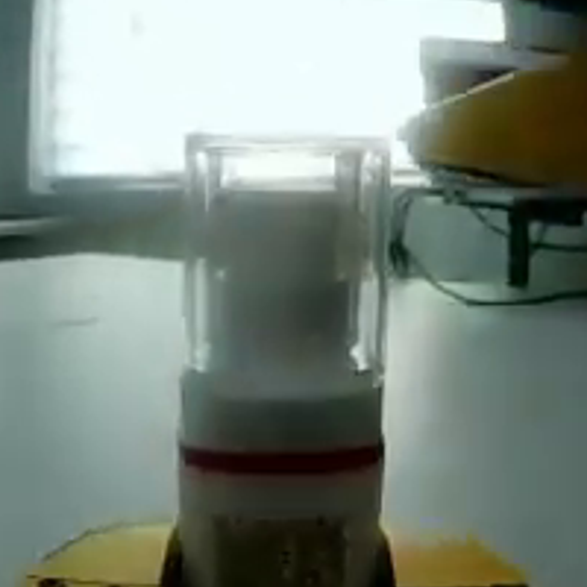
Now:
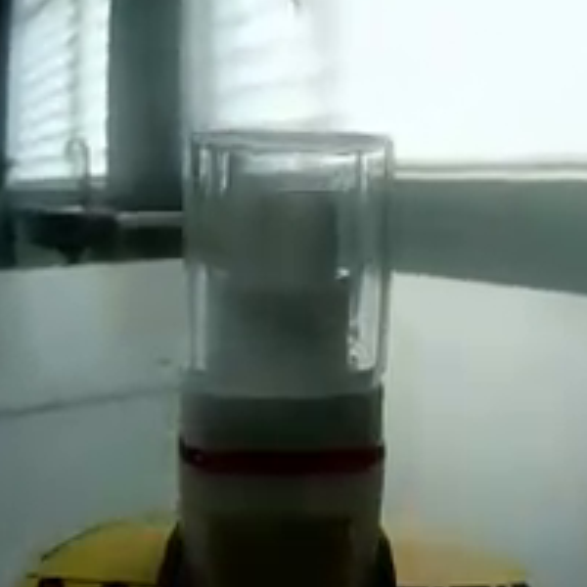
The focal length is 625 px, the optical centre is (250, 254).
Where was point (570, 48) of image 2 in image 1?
[370, 74]
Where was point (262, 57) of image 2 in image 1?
[104, 78]
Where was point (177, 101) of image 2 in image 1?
[26, 117]
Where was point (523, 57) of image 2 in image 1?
[330, 81]
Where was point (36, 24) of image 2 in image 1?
out of view
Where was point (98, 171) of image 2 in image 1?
out of view
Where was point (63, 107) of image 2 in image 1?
out of view
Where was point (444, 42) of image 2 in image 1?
[263, 68]
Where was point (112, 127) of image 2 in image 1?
out of view
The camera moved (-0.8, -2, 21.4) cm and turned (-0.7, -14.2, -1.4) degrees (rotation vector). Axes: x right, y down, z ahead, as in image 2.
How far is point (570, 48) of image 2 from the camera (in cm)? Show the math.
In image 1: (370, 74)
Lens distortion: too large to triangulate
Depth ≈ 108.4 cm
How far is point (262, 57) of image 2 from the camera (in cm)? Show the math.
In image 1: (104, 78)
Lens distortion: too large to triangulate
Depth ≈ 186.3 cm
